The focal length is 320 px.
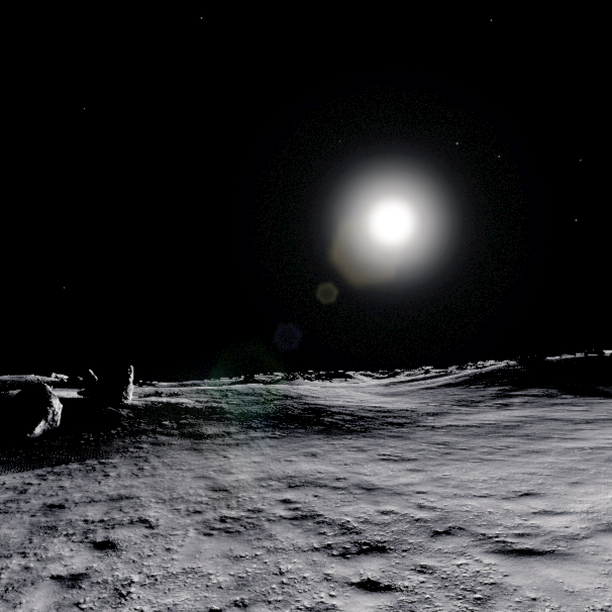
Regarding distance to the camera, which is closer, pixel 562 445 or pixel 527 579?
pixel 527 579

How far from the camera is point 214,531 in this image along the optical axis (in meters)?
6.97

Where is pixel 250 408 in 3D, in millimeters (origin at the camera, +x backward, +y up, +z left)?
(-22715, -7449, 3884)

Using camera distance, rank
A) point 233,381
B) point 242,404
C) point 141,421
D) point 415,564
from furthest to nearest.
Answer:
1. point 233,381
2. point 242,404
3. point 141,421
4. point 415,564

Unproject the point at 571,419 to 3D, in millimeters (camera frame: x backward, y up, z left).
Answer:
(-14714, -5406, -12322)

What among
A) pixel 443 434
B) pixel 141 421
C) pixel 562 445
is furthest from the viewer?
pixel 141 421

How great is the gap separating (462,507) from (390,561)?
8.51ft

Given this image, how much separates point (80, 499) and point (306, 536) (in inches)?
305

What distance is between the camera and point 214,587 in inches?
196

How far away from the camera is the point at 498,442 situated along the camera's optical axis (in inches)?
470

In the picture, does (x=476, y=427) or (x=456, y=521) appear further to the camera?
(x=476, y=427)

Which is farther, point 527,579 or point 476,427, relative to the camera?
point 476,427

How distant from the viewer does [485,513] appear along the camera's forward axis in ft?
21.3

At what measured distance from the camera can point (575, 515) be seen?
19.2ft

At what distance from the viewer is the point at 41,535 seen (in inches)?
296

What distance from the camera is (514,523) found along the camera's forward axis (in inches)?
234

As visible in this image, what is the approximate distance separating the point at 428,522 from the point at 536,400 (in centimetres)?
1840

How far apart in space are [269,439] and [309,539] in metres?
9.64

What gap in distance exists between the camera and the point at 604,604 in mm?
3513

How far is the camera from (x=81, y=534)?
7392mm

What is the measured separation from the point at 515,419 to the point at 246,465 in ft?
43.0

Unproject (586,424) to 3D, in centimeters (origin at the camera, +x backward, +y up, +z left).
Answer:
(-1355, -520, -1201)

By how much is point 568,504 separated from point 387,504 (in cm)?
366
